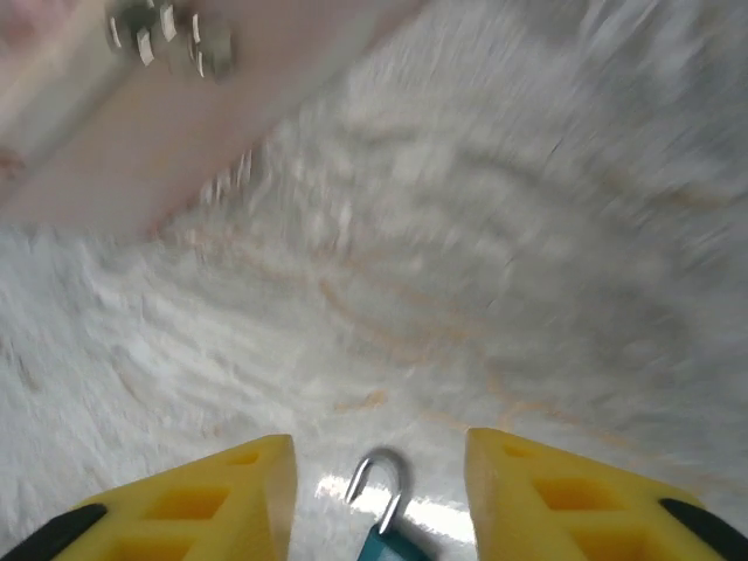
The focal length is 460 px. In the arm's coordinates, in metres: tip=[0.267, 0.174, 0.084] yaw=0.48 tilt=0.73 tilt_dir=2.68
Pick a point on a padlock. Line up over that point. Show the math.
Padlock: pixel (386, 544)
Going straight down, the gripper lands at: (474, 408)
Error right in the image ≈ -0.032 m
Error up in the image ≈ -0.046 m
Image right, in the arm's axes = (cos(yaw), sin(yaw)) = (cos(0.48), sin(0.48)) = (0.887, 0.462)
Image up, in the arm's axes = (-sin(yaw), cos(yaw)) = (-0.462, 0.887)
Move = error right · image right + error up · image up = -0.032 · (0.887, 0.462) + (-0.046) · (-0.462, 0.887) = (-0.007, -0.056) m
Goal = tip + move = (0.267, 0.174) + (-0.007, -0.056) = (0.260, 0.118) m
Length of the move = √((-0.007)² + (-0.056)²) = 0.056 m
Lined up to begin with (within 0.02 m)? 0.056 ≥ 0.02, so no
